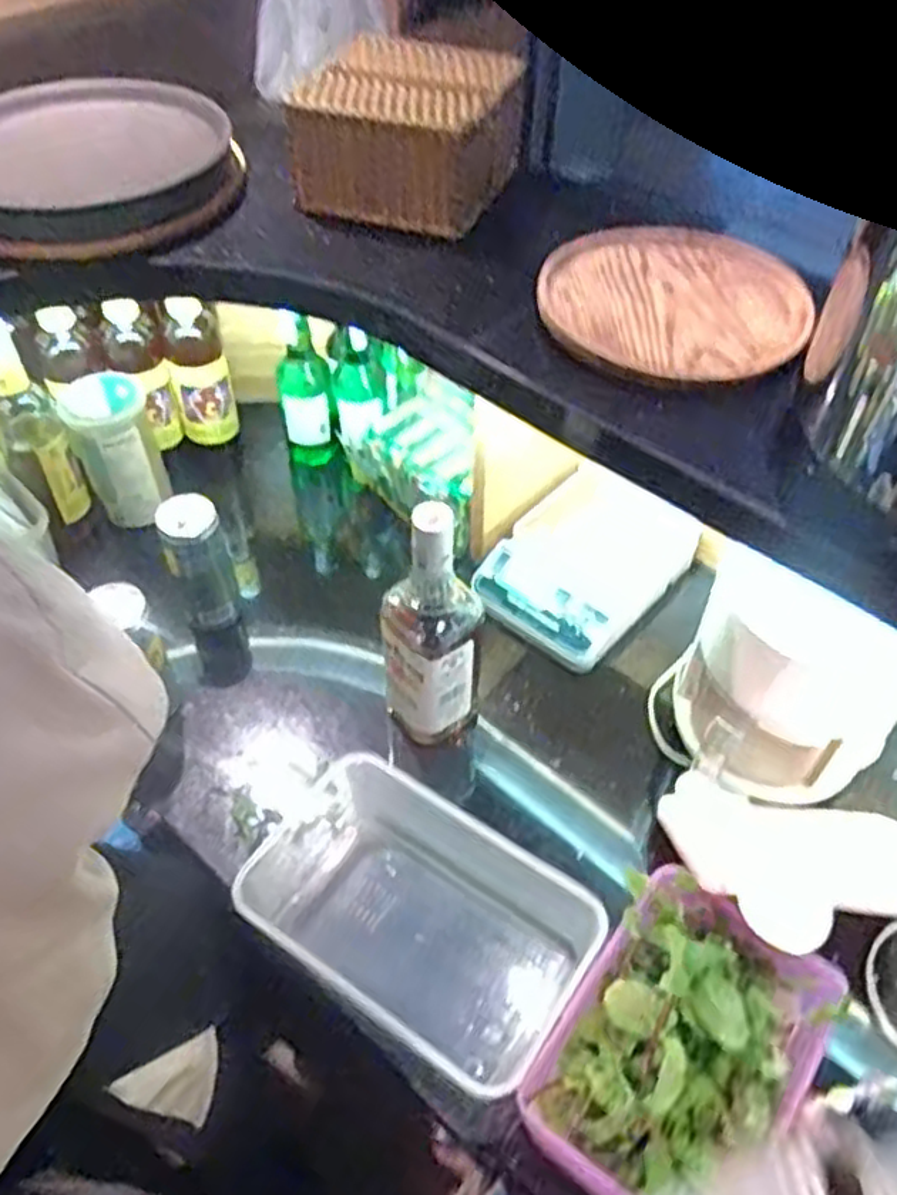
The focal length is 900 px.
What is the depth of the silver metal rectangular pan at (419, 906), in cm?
72.8
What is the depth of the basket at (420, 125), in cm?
84.9
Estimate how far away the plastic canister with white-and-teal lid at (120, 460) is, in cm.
100.2
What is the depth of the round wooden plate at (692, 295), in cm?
75.3
